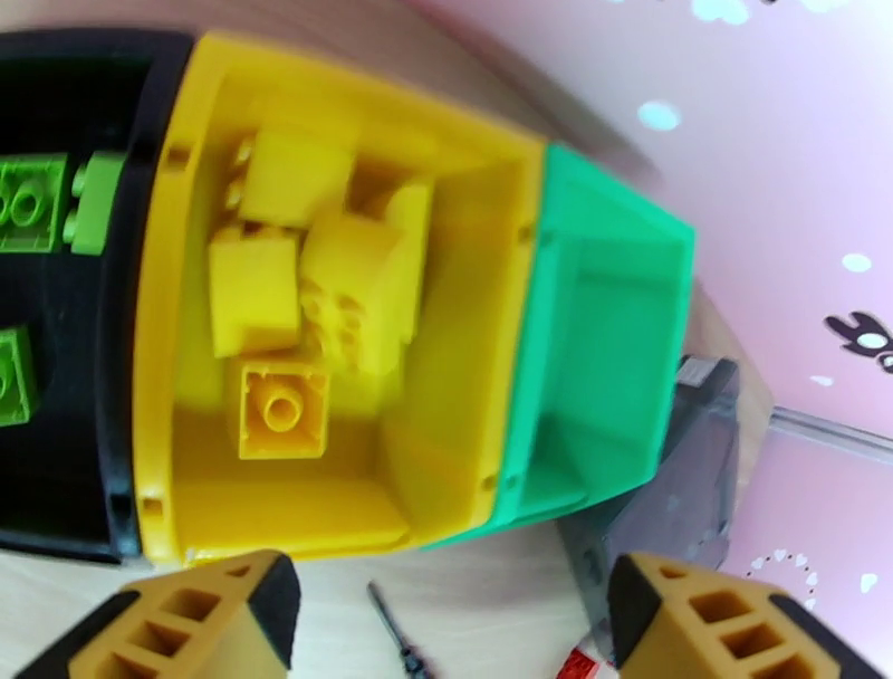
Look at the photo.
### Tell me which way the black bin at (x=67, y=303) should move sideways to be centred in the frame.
Right.

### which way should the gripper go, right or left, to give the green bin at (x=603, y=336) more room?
Left.

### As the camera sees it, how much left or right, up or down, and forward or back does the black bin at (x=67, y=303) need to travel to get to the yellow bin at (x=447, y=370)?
14.9 cm to the right, 2.6 cm down, 4.5 cm forward.

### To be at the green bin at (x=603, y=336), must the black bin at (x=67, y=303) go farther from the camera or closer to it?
Farther.

